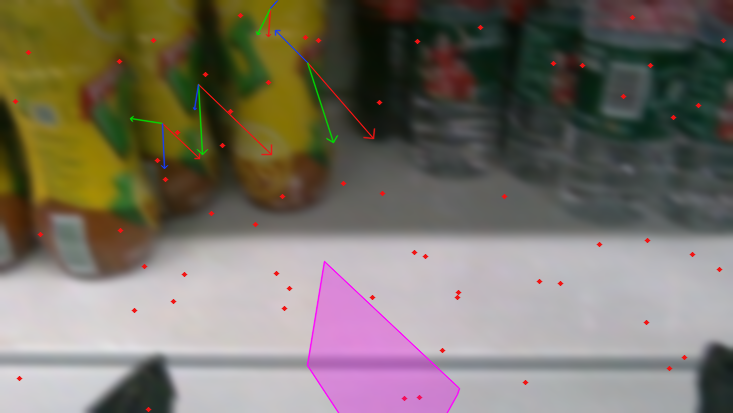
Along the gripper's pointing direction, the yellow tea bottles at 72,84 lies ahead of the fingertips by 8.9 in.
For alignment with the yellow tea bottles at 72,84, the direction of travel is left.
